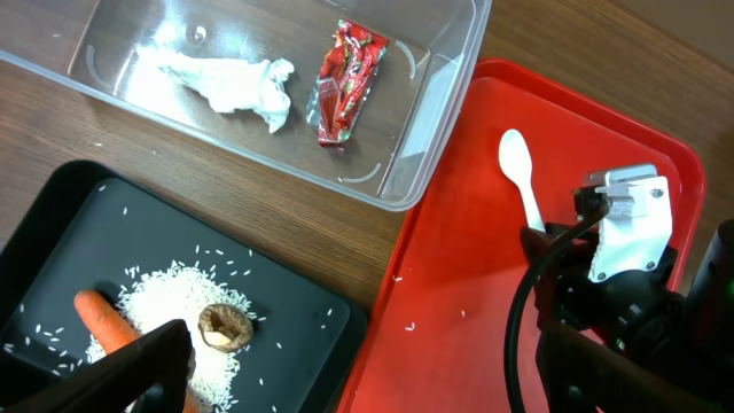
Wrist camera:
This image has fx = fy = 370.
Prompt: teleop here, will the red foil wrapper at column 351, row 80 fit between the pads at 10cm open?
Response: Yes.

Prompt: How much does the red foil wrapper at column 351, row 80 measure along its longest side?
Response: 11.0cm.

Prompt: The red foil wrapper at column 351, row 80 is how far from the camera?
Response: 32.8cm.

Prompt: Between the carrot at column 102, row 326 and the white tissue wad at column 235, row 84, how far is it?
Response: 21.9cm.

Prompt: How far away does the white tissue wad at column 235, row 84 sit from the point where this was shot?
Response: 30.0cm.

